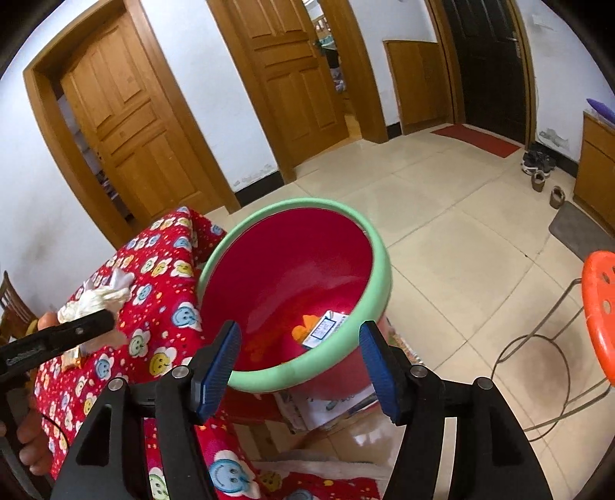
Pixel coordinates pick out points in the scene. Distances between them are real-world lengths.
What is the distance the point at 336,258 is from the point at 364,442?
491 millimetres

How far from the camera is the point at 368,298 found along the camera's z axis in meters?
0.176

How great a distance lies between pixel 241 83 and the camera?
3.644 ft

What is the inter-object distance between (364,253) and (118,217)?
1.874 metres

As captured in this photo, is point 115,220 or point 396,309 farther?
point 115,220

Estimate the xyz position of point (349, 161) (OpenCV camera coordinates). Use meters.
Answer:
(0.355, -0.761, 1.636)

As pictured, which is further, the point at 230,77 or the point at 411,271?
the point at 230,77

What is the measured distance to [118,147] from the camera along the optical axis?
47.79 inches

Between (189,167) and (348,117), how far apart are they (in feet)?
5.274

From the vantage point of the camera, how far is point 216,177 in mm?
1422

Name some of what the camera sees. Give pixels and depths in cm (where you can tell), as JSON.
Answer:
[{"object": "bin", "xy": [381, 269], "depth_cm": 19.2}, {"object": "small carton", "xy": [327, 329]}]

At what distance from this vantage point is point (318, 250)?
36.2 cm

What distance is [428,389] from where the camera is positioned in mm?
62

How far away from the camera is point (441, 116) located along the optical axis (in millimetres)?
1743

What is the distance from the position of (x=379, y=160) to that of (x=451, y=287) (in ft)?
3.770

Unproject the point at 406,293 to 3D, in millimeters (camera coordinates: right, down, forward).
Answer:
(359, 105, 760)

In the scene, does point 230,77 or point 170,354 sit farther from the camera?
point 230,77

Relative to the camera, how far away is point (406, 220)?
101.4 centimetres
